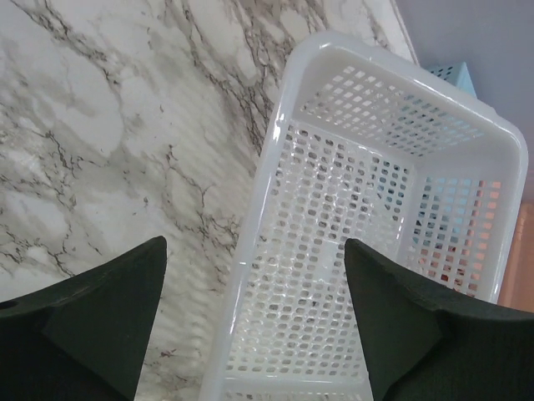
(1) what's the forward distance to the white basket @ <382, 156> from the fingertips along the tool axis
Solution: 7.7 inches.
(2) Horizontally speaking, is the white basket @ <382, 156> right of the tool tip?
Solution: Yes.
